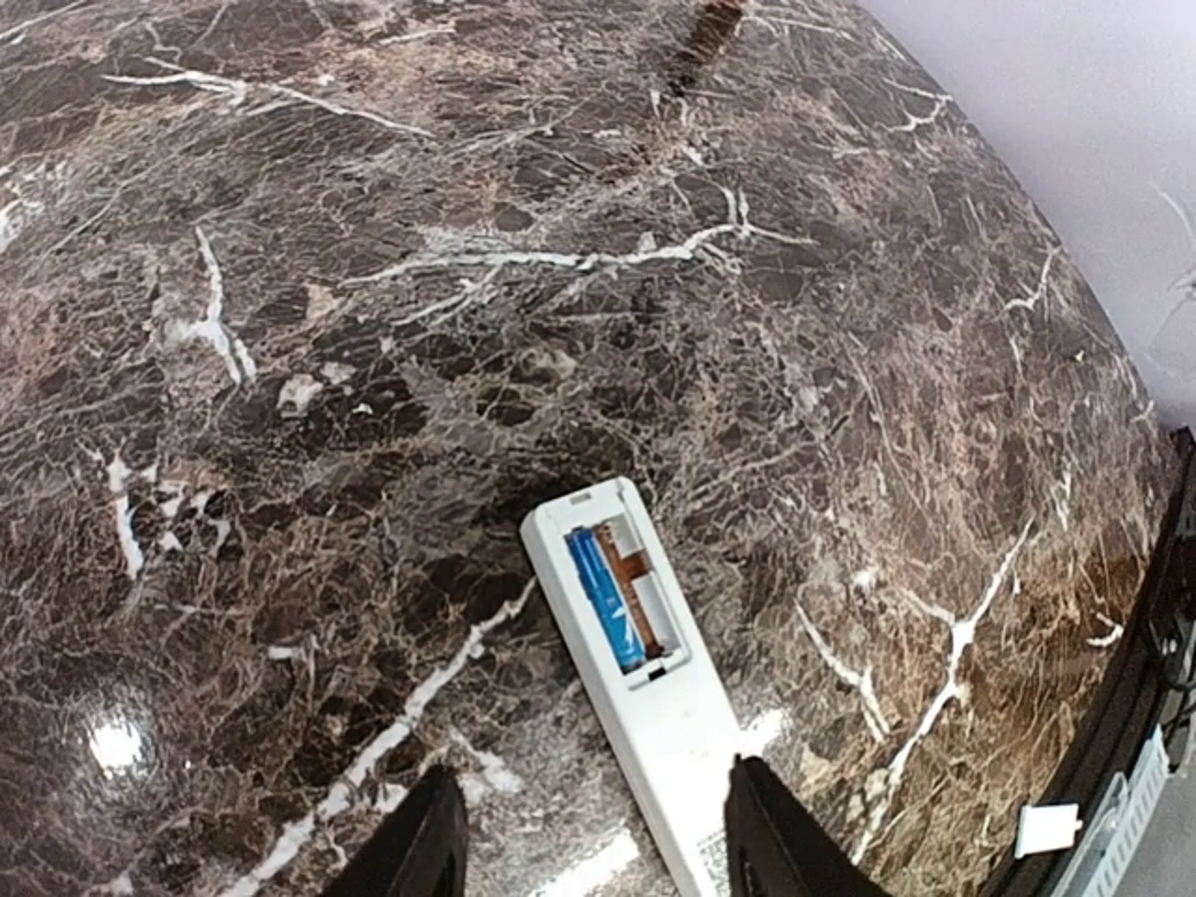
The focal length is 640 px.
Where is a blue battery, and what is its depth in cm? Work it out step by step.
Location: (600, 587)
Endpoints: (576, 533), (636, 666)
Size in pixels = sqrt((636 - 576)**2 + (666 - 533)**2) = 146 px
True size ~ 4.3 cm
Distance from the camera = focal length * true size / size in pixels = 640 * 4.3 / 146 = 18.8 cm
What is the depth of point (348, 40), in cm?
25.7
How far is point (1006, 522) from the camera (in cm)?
28.7
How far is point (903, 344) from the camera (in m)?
0.302
